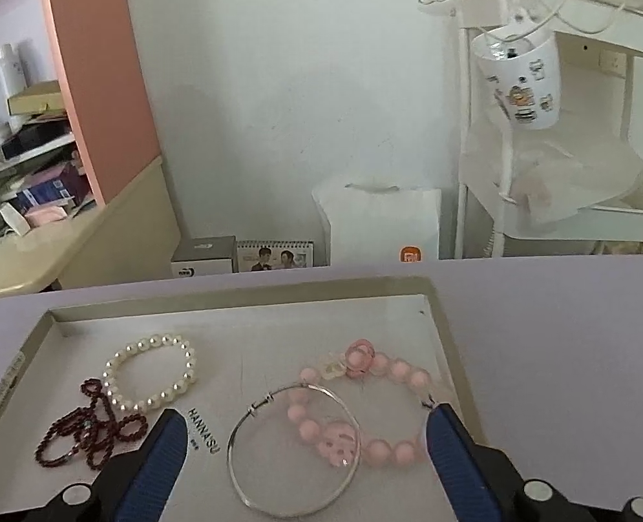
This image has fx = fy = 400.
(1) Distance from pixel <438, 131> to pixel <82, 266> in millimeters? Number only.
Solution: 658
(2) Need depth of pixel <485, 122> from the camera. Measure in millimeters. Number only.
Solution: 563
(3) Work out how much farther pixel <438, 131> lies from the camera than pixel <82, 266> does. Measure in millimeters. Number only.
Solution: 254
